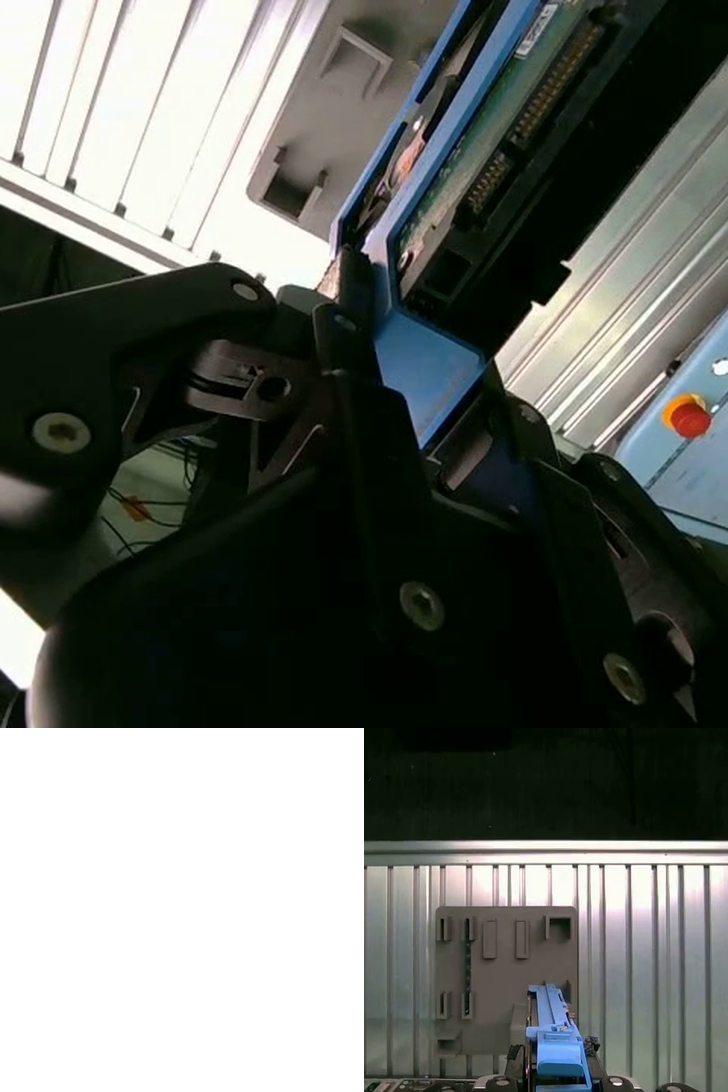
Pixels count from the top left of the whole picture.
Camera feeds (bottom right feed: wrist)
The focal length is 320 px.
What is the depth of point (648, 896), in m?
0.48
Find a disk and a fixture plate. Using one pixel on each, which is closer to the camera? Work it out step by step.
Disk: pixel (551, 1022), depth ≈ 17.4 cm
Fixture plate: pixel (507, 969), depth ≈ 46.3 cm
Comparison: 17.4 < 46.3
Closer: disk
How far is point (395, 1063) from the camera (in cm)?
47.0
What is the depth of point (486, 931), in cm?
45.7
